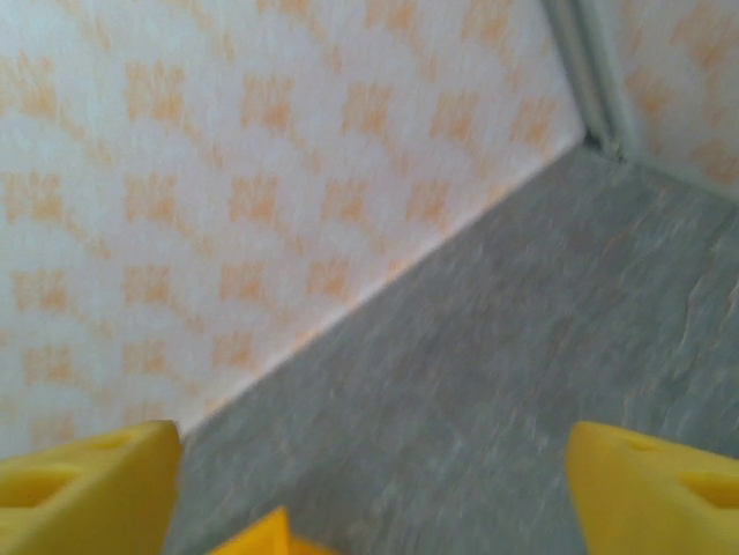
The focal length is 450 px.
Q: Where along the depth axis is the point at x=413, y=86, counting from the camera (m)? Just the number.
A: 0.433
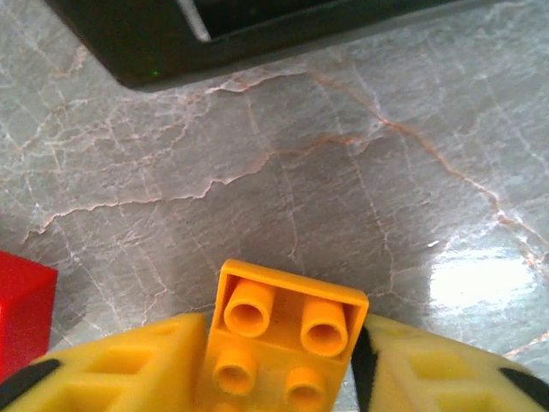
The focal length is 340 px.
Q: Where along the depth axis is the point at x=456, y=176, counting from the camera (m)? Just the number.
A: 0.079
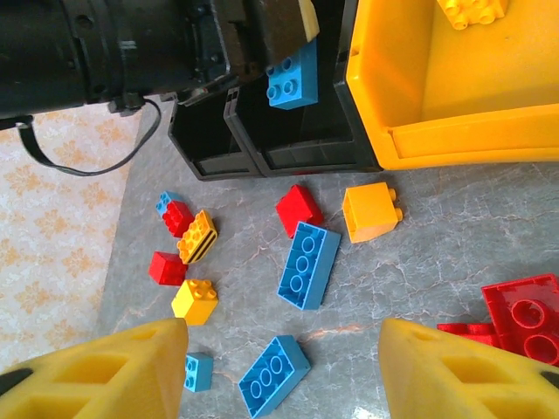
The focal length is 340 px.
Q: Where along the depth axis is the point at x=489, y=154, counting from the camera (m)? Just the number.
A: 0.177
